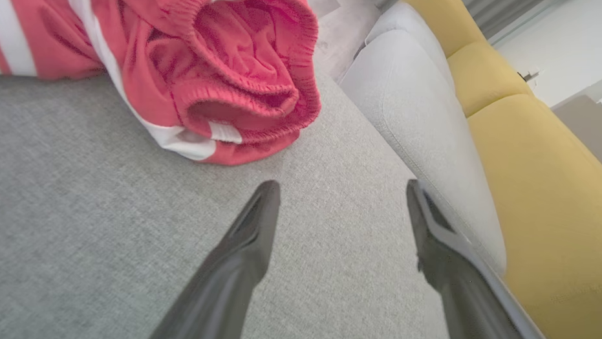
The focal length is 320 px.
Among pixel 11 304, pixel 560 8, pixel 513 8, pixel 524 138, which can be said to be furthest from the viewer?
pixel 513 8

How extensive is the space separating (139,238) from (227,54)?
0.344ft

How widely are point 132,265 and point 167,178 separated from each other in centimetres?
4.9

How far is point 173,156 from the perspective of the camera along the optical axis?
189 mm

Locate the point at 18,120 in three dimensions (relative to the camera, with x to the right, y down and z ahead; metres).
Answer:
(-0.123, -0.021, 0.149)

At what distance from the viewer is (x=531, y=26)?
2.550 m

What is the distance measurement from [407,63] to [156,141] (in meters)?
0.975

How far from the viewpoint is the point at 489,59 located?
1.908m

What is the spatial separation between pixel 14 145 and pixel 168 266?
83 mm

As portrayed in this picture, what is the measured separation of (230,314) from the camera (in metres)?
0.069

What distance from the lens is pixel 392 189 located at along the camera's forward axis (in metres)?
0.354

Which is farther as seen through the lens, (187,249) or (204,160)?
(204,160)

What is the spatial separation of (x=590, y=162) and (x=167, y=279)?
3.989 ft

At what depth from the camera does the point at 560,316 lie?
26.05 inches

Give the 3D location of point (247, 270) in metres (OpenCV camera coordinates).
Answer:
(-0.013, 0.024, 0.078)

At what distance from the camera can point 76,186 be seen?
0.498 ft

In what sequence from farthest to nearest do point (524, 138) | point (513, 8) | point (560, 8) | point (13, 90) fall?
1. point (513, 8)
2. point (560, 8)
3. point (524, 138)
4. point (13, 90)

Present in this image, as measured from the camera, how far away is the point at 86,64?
6.57 inches

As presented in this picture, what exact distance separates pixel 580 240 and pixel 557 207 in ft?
0.442

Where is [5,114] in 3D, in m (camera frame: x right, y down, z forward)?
(-0.127, -0.024, 0.147)

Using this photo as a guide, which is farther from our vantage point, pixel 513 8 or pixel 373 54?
pixel 513 8

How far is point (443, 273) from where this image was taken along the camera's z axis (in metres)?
0.074

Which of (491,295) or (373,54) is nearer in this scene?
(491,295)
